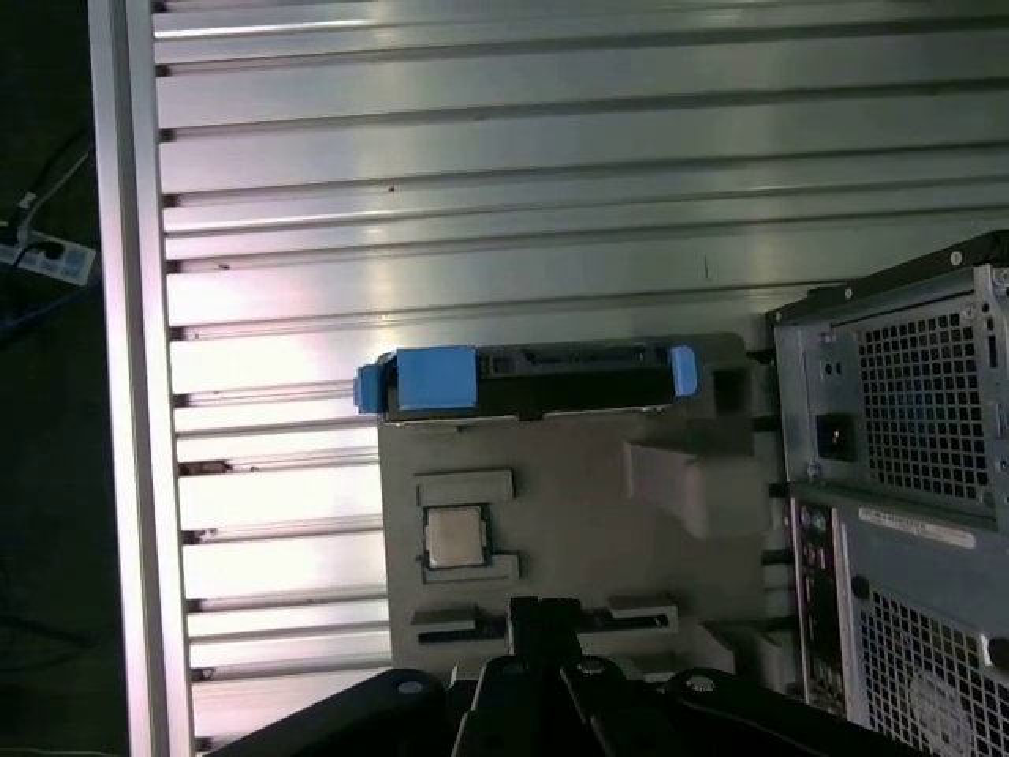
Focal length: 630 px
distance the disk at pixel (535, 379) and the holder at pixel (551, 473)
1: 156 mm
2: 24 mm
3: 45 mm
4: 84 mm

1: 156 mm

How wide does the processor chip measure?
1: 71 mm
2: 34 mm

2: 34 mm

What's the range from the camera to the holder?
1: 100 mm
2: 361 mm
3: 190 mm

2: 361 mm

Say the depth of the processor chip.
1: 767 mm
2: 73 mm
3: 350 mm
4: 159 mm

3: 350 mm

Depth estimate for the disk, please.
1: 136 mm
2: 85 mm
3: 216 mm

3: 216 mm

